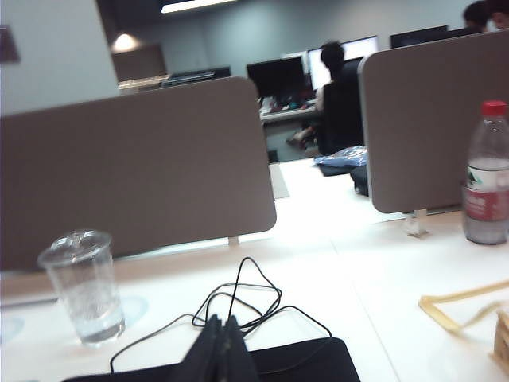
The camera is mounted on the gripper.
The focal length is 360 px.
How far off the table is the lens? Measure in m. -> 0.325
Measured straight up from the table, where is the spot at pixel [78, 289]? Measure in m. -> 0.099
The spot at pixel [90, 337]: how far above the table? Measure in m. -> 0.020
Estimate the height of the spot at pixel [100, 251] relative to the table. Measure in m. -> 0.139
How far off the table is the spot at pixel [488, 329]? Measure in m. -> 0.000
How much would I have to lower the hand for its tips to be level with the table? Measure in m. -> 0.264
